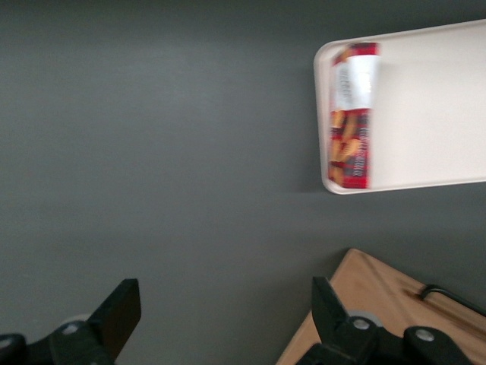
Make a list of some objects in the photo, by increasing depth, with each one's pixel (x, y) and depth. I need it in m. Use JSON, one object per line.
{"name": "red snack packet", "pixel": [354, 69], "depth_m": 0.425}
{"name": "wooden board", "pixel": [361, 281], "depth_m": 0.475}
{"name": "white tray", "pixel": [428, 121], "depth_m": 0.510}

